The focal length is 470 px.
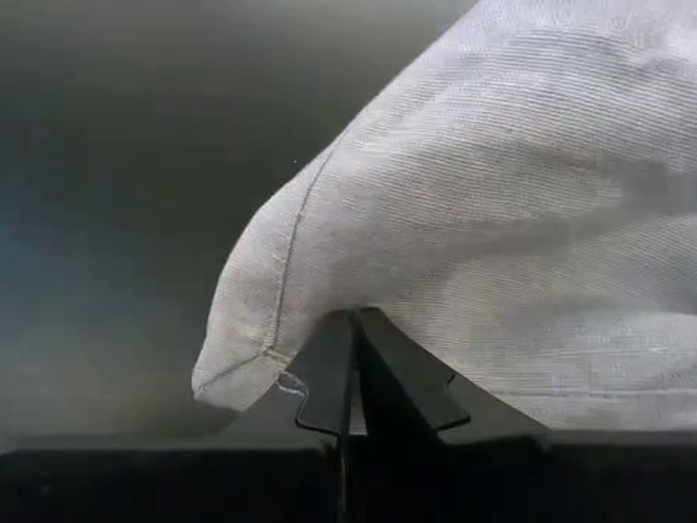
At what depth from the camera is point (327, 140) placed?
0.350 ft

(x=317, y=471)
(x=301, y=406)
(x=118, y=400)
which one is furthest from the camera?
(x=118, y=400)

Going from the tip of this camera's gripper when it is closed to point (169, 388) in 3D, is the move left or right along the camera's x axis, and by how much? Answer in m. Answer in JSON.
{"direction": "left", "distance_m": 0.040}

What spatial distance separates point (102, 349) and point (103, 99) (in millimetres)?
59

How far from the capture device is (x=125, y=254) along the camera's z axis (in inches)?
3.92

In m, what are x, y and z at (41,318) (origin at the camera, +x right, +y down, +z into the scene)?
(-0.065, 0.012, 0.096)

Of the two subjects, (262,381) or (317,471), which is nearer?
(317,471)

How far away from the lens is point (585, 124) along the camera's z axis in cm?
10.1

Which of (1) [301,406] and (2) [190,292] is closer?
(1) [301,406]

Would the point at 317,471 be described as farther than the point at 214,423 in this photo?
No

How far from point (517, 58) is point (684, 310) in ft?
0.219

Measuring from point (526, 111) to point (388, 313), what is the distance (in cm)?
5.2

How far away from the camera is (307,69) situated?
111 mm

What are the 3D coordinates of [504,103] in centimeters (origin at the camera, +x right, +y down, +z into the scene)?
(3.3, -3.3, 10.1)

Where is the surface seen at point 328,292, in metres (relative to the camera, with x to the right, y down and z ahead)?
(-0.004, 0.007, 0.103)

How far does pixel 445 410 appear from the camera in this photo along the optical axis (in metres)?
0.065

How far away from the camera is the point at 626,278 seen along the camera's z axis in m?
0.109

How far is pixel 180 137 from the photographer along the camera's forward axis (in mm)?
107

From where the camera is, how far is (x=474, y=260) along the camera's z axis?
0.352 ft

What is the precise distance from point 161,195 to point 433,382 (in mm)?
70

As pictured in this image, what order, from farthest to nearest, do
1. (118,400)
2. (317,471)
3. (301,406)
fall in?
1. (118,400)
2. (301,406)
3. (317,471)

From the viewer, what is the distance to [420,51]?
11.2 centimetres

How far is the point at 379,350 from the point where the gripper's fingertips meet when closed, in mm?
23

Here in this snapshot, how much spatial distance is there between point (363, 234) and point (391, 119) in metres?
0.026

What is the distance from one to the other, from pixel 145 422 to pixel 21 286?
4.1cm

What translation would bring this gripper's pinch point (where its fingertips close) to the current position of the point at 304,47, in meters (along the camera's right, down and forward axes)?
(-0.014, -0.070, 0.003)
